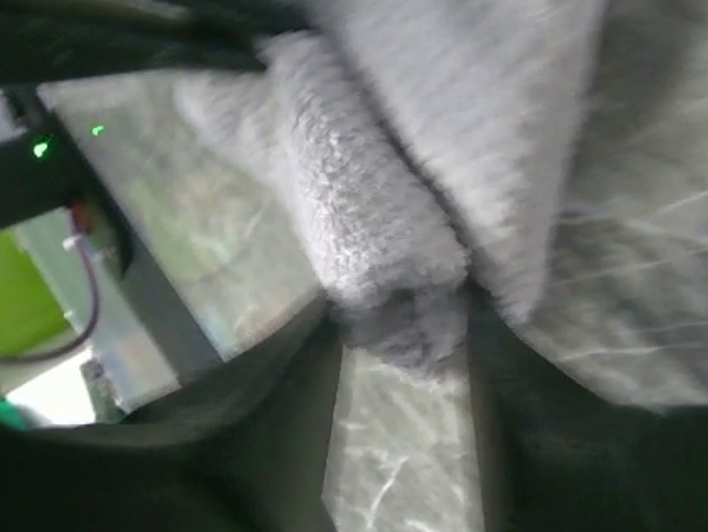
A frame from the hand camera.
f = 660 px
Need the closer of the surface at (670, 19) and the surface at (402, 39) to the camera. Format: JSON

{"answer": "surface at (670, 19)"}

Estimate the real-world distance between the surface at (106, 308) and the surface at (670, 19). Answer in inches. Format: JSON

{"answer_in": 26.2}

Find the difference in distance from the camera, the surface at (197, 78) versus the surface at (266, 349). Answer in inches. Format: JSON

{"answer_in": 3.5}

Given the surface at (390, 7) and the surface at (106, 308), return the one closer to the camera. Format: JSON

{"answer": "surface at (390, 7)"}

How far does the surface at (338, 206) lie from the point of view of this shot, in inches? Format: JSON

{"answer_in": 5.5}

